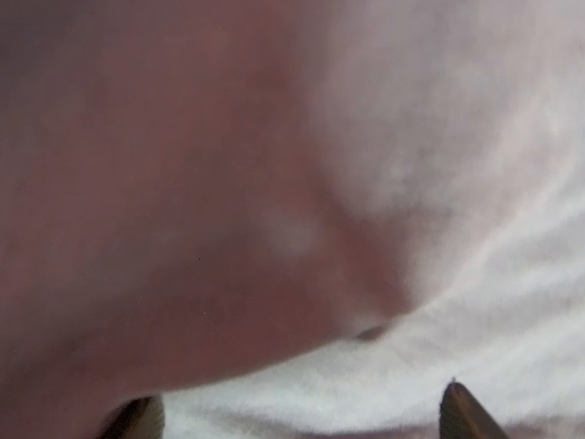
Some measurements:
Operator: how about the surface at (137,41), is it farther than 4.4cm from the camera
Return a boolean.
Robot: True
Operator: Who's farther from the camera here, the surface at (284,286) or the surface at (100,107)?
Robot: surface at (284,286)
Operator: How far into the scene is the surface at (208,147), counting from the camera in cm? Just the number.
Robot: 8.9
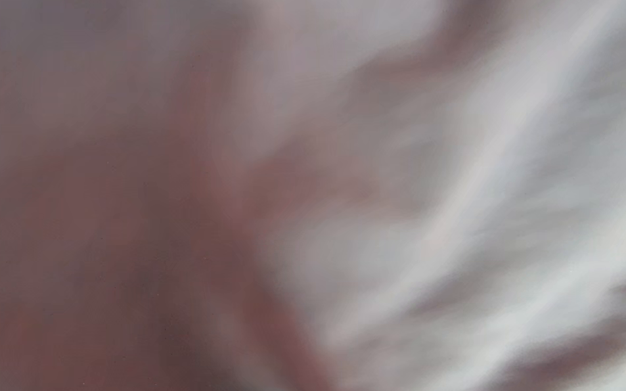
Operator: how about the surface at (573,231), is it farther than 23cm from the camera
Return a boolean.
Robot: False
Operator: Who's farther from the camera here, the surface at (47,81) or the surface at (542,87)?
Robot: surface at (542,87)
Operator: How far into the scene is the surface at (473,94), counting from the camera in cm? Just the number.
Robot: 11.2
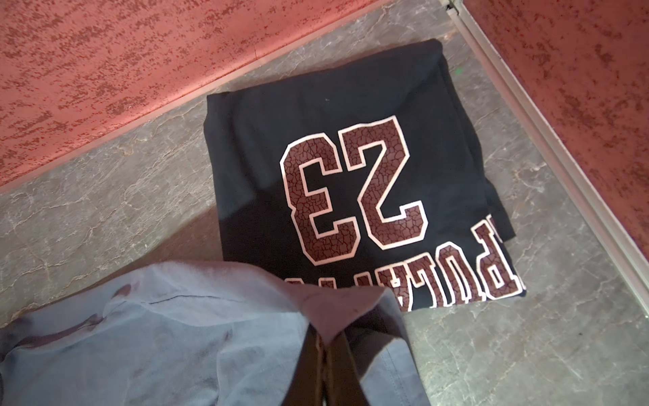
Operator: how about the surface at (277,197), is it farther than 12cm from the camera
Return a boolean.
Robot: True
Operator: How far into the scene is the surface at (524,277), counting from the camera in cm? Just the number.
Robot: 20.1
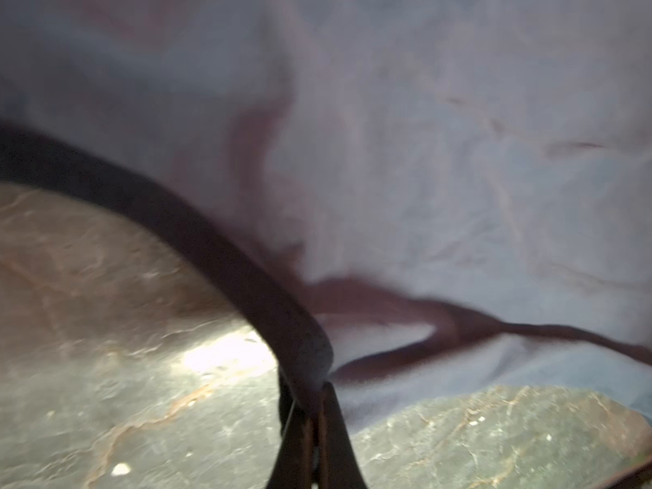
Operator: how about the surface at (555,454), is it farther than 60cm from the camera
Return a boolean.
Robot: False
Operator: How far into the scene is the surface at (375,40), counting from the camera in cm? Just the number.
Robot: 12.0
